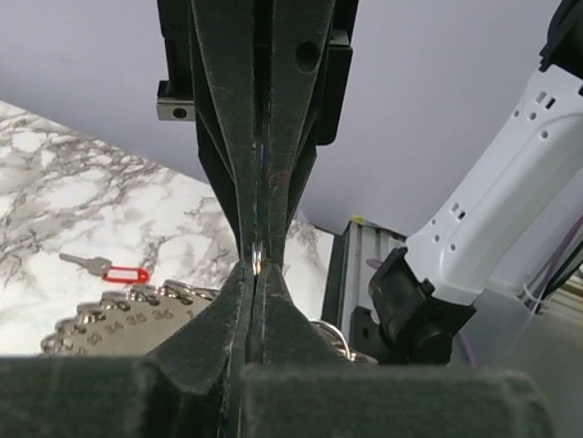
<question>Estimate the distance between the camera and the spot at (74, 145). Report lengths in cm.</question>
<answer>about 68.2 cm</answer>
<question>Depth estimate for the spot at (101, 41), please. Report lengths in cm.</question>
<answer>about 69.9 cm</answer>
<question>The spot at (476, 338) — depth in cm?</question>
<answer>about 64.8 cm</answer>
